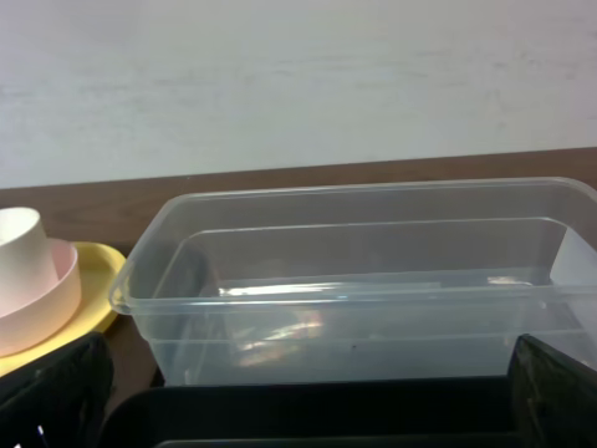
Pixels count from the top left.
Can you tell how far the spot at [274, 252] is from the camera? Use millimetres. About 355 mm
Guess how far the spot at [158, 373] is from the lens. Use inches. About 11.7 in
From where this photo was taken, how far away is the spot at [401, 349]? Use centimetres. About 23.4 cm
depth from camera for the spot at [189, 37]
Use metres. About 0.541 m
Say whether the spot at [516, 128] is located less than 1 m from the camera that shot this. Yes
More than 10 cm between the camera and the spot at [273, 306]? Yes
